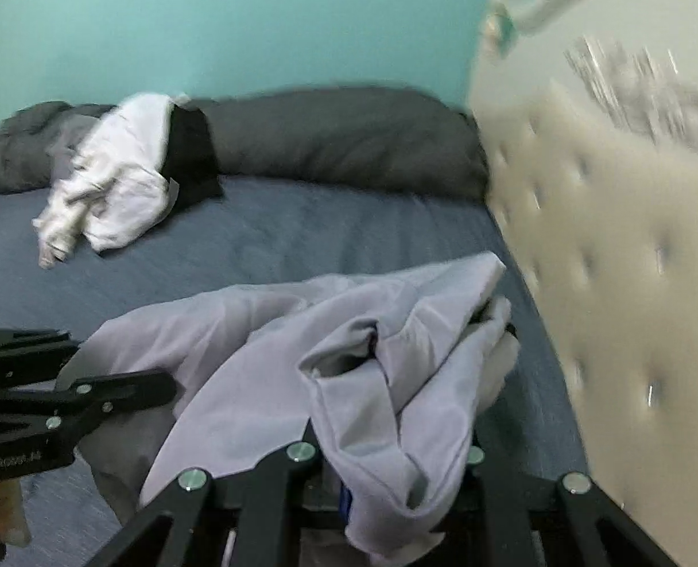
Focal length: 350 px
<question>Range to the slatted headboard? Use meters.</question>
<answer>Not in this picture</answer>
